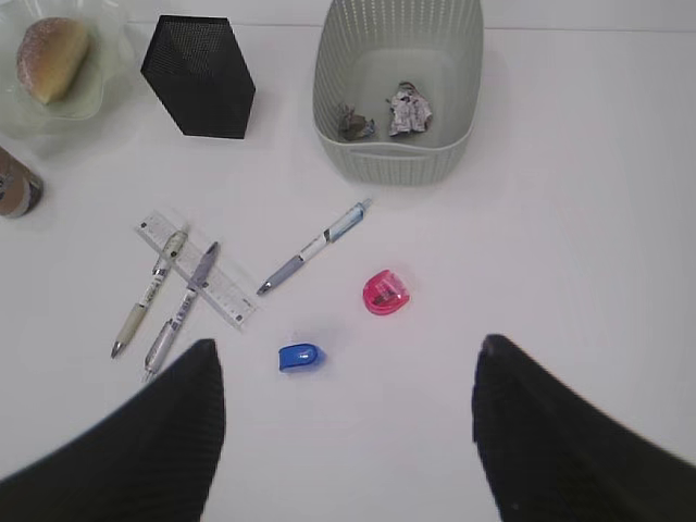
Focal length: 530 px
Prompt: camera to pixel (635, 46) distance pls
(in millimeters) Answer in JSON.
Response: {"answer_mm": 595}

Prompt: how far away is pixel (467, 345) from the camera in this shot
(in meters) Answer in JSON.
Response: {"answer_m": 0.490}

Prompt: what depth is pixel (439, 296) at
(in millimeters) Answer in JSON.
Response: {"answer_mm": 511}

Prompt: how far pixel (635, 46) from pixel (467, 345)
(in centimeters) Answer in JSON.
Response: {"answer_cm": 38.9}

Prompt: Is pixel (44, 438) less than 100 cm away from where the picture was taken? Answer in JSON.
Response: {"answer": true}

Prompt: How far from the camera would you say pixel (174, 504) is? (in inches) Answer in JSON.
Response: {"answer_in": 3.5}

